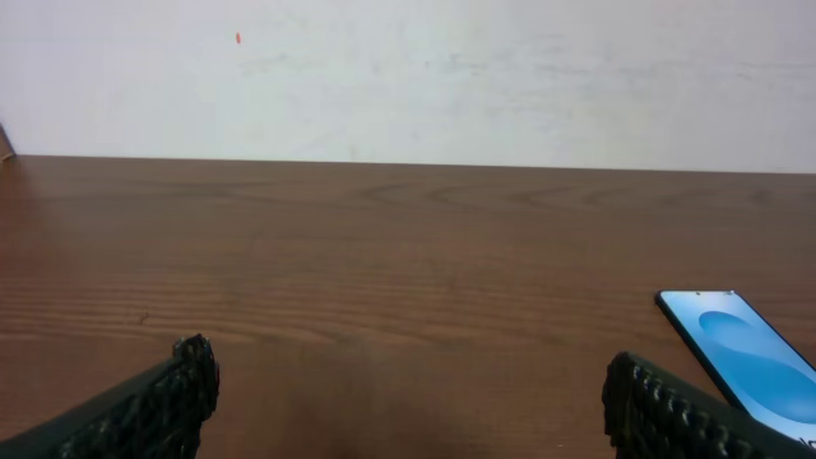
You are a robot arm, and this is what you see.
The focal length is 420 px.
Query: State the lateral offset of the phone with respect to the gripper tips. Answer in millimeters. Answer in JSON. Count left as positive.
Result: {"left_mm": -251}
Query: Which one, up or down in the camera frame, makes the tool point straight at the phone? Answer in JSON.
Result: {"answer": "down"}
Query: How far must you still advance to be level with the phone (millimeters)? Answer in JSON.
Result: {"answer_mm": 146}
